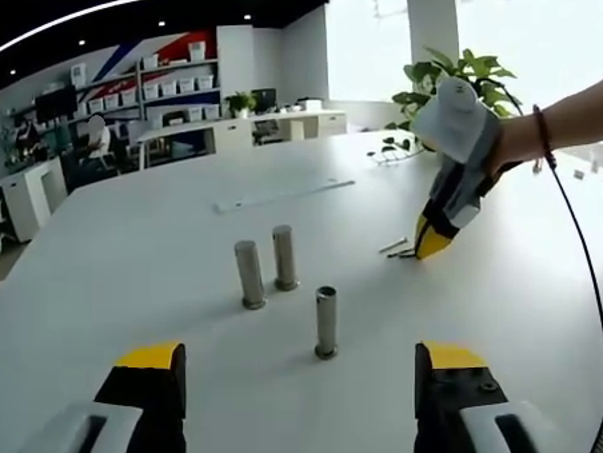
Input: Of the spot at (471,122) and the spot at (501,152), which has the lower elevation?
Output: The spot at (501,152).
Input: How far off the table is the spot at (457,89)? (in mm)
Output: 196 millimeters.
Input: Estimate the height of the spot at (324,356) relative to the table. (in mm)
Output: 0 millimeters.
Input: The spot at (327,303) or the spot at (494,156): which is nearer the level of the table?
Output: The spot at (327,303).
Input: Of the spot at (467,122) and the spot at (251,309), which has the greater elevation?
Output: The spot at (467,122).
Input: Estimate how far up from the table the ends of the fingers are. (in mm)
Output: 81 millimeters.
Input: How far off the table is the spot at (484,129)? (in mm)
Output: 163 millimeters.
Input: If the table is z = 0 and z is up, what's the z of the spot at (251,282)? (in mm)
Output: 30 millimeters.
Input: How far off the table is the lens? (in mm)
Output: 183 millimeters.
